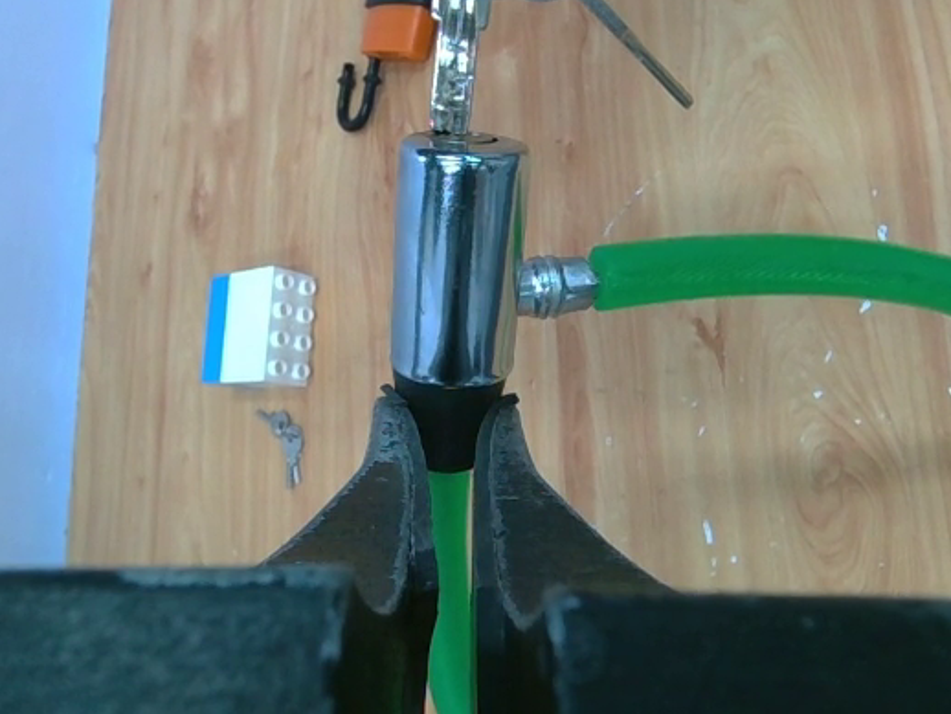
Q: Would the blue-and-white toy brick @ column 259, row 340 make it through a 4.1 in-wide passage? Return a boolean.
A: true
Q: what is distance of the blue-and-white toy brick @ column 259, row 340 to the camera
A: 17.1 in
